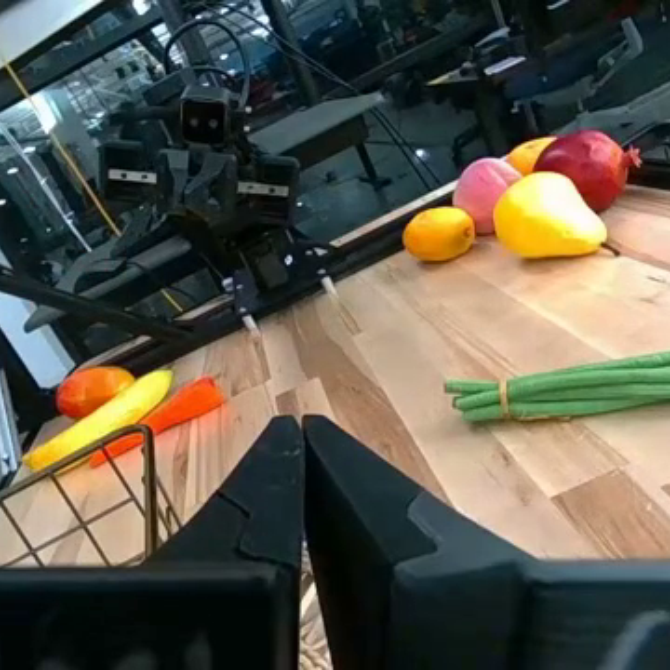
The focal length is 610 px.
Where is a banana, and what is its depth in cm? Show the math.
Pixel: (140, 397)
Edges: (33, 470), (172, 377)
Span in the image = sqrt((172 - 33)^2 + (470 - 377)^2) = 167 px
True span: about 17.7 cm
Depth = focal length * true span / span in the image = 610 * 17.7 / 167 = 64.7 cm
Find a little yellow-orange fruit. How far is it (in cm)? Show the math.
Pixel: (438, 233)
Edges: (404, 233), (473, 233)
Span in the image = 473 - 404 = 69 px
True span: about 7.1 cm
Depth = focal length * true span / span in the image = 610 * 7.1 / 69 = 62.8 cm
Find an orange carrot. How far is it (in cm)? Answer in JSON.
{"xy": [194, 401], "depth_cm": 59.6}
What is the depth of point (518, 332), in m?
0.463
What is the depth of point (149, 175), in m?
0.591
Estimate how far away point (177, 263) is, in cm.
112.6
